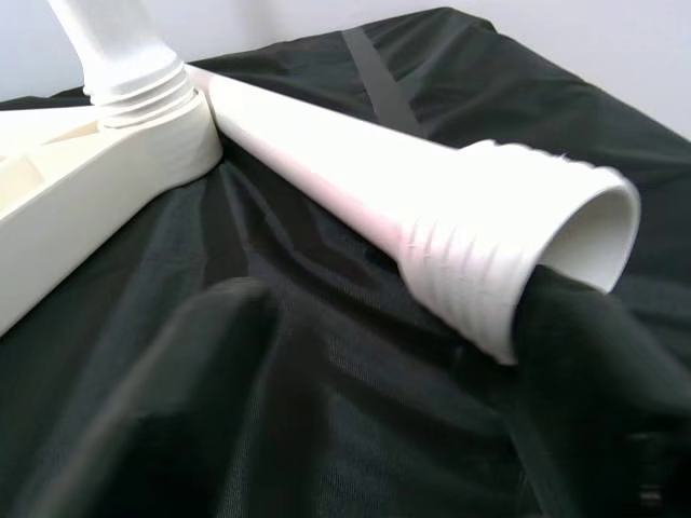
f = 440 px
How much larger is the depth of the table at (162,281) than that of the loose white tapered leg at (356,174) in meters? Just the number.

0.04

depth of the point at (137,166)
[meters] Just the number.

0.21

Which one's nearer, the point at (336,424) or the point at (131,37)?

point at (336,424)

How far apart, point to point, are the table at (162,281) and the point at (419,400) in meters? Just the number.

0.11

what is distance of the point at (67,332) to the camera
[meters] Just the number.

0.16

